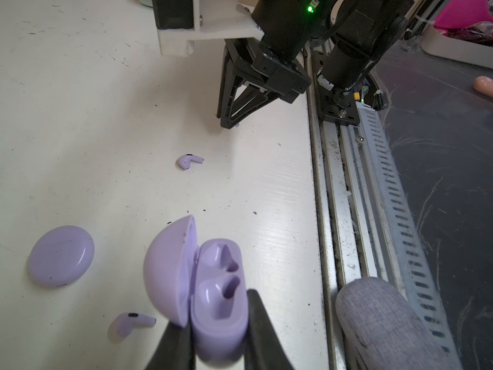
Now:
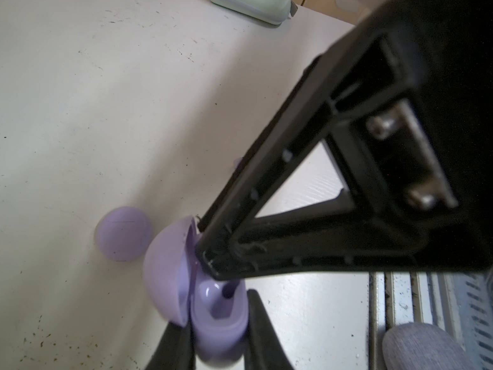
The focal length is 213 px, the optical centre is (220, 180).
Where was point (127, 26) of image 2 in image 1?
[50, 36]
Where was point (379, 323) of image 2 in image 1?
[332, 287]
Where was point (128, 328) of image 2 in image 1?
[77, 355]
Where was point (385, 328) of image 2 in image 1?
[337, 290]
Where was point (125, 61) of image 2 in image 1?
[51, 73]
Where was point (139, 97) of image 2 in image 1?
[70, 109]
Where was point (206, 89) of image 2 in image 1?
[144, 92]
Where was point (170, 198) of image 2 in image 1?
[114, 208]
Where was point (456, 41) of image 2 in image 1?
moved
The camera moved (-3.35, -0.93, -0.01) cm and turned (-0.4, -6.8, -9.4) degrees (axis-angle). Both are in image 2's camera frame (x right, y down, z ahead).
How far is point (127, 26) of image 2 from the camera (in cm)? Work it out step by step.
In image 1: (50, 36)
Lens distortion: small, but non-square pixels can throw off triangulation
Estimated depth ~ 39.1 cm
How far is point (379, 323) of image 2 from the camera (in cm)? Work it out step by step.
In image 1: (332, 287)
Lens distortion: small, but non-square pixels can throw off triangulation
Estimated depth ~ 21.1 cm
